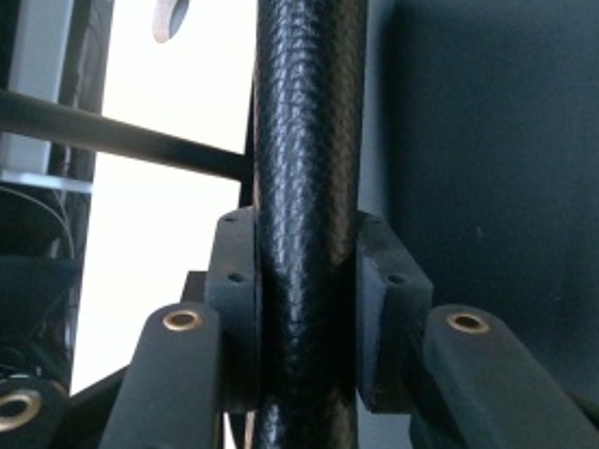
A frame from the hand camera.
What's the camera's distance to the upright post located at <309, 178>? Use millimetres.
89 millimeters.
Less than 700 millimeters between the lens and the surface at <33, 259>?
No.
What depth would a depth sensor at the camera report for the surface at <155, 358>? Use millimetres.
62 millimeters.
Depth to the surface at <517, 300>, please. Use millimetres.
167 millimeters.
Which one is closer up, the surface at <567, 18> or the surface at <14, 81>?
The surface at <567, 18>.
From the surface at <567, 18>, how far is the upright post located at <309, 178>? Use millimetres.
128 millimeters.
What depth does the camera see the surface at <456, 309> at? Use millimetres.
77 millimeters.
